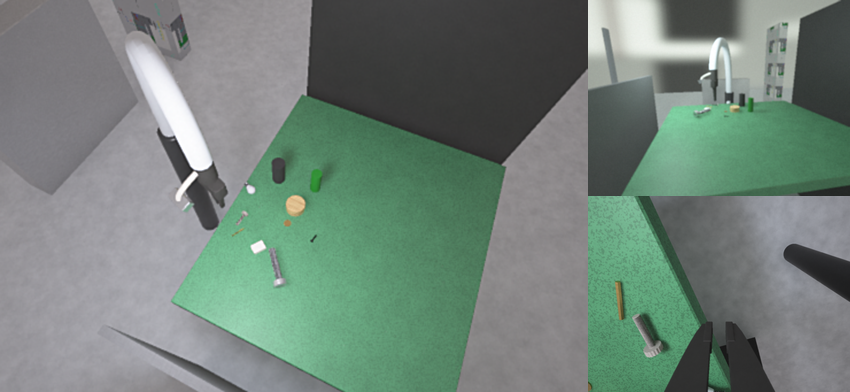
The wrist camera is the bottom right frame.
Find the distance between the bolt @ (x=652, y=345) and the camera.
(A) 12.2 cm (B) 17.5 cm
B
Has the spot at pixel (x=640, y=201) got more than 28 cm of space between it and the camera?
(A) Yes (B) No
B
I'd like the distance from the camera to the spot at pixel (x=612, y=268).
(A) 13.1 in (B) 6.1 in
B
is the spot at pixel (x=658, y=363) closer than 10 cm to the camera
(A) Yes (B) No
B
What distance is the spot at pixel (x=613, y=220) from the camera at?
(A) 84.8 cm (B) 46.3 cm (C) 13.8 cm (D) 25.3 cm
C
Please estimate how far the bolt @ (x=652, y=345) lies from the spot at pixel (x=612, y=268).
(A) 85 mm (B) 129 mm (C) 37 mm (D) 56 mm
A
